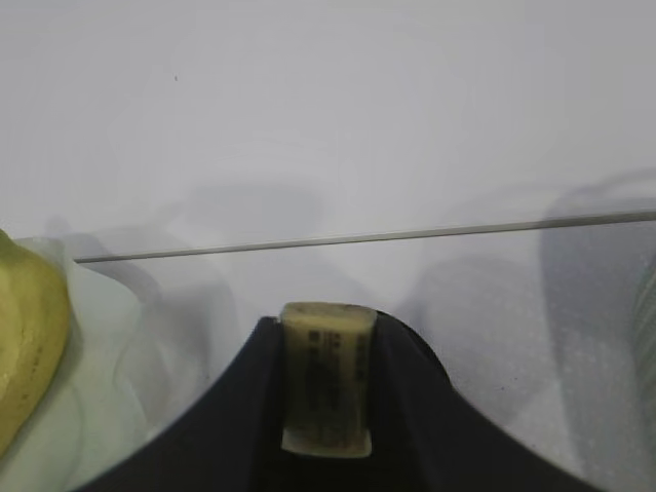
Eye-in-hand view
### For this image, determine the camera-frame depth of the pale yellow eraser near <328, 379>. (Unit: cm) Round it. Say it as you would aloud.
Eleven centimetres

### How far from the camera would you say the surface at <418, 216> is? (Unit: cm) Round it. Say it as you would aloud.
Thirty-three centimetres

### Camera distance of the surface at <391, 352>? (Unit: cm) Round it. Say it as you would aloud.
Ten centimetres

